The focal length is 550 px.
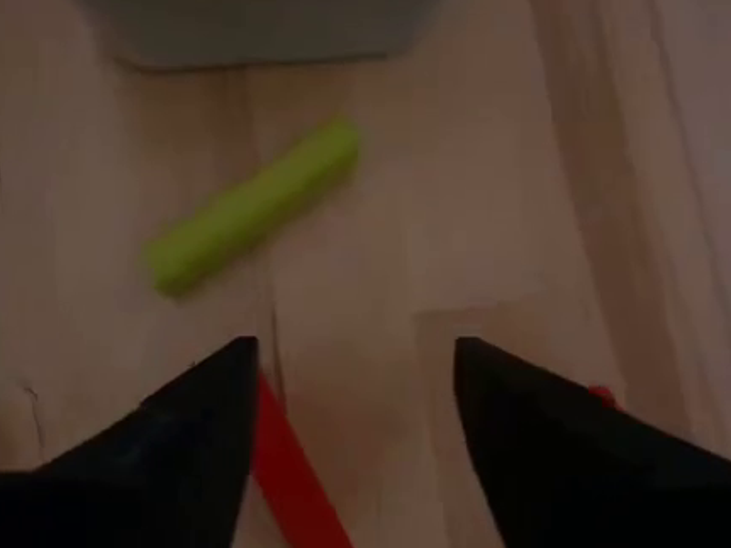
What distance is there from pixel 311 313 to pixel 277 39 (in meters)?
0.087

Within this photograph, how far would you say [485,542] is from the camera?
0.183 metres

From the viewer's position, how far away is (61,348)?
167mm

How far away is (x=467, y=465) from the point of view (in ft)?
0.610

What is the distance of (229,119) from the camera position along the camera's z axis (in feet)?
0.624

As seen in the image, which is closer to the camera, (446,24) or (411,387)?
(411,387)

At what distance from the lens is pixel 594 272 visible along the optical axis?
20.6cm

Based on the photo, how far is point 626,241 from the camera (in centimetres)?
21.1

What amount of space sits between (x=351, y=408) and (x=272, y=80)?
4.65 inches

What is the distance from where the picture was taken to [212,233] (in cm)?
16.2

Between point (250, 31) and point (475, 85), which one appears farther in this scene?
point (475, 85)

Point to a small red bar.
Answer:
(301,484)

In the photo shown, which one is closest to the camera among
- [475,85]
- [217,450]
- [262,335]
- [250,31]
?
[217,450]

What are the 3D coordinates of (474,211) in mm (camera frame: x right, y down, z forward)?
(38, -22, 202)

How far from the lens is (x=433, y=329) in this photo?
19.2 cm

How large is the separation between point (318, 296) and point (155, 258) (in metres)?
0.055

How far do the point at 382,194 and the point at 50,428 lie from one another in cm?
13.3

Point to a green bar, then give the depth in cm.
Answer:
(255, 206), 16.5 cm

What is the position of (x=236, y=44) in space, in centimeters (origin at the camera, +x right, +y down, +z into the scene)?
(-4.0, -7.0, 16.4)
